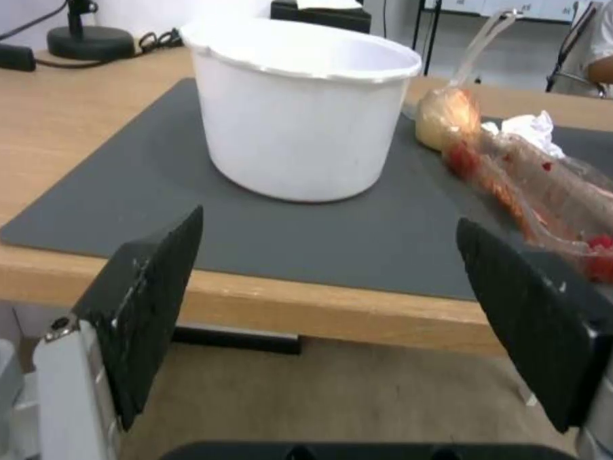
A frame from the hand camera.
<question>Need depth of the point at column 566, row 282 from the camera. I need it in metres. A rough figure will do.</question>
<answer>Around 0.09 m.</answer>
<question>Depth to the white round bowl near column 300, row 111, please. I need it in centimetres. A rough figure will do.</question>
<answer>Somewhere near 25 cm.</answer>
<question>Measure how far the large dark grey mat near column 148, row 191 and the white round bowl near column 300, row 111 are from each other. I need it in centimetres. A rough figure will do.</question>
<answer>Best guess: 15 cm.</answer>
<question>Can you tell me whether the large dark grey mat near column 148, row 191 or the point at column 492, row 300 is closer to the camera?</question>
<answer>The point at column 492, row 300.</answer>
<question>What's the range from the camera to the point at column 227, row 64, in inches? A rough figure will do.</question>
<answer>Depth: 10 in.</answer>
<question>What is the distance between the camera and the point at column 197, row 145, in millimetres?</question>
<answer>Estimated at 370 mm.</answer>
